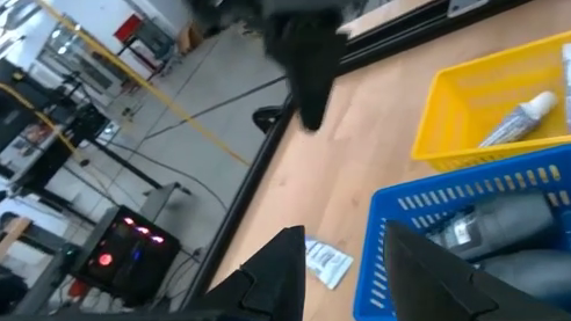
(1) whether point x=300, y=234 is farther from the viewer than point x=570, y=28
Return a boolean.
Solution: False
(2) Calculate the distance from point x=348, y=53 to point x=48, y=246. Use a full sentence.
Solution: distance from point x=348, y=53 to point x=48, y=246 is roughly 2.44 meters
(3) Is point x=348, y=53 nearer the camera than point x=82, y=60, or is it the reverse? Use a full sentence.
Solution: In the depth comparison of point x=348, y=53 and point x=82, y=60, the closer one is point x=348, y=53.
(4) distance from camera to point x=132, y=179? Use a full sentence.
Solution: The range from the camera to point x=132, y=179 is 3.78 meters.
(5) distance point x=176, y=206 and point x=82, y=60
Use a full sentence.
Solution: Between point x=176, y=206 and point x=82, y=60, the distance is 3.27 meters.
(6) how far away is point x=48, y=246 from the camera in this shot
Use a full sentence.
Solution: The distance between the lens and point x=48, y=246 is 2.36 meters.
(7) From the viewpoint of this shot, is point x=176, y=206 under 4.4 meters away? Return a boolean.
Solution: True
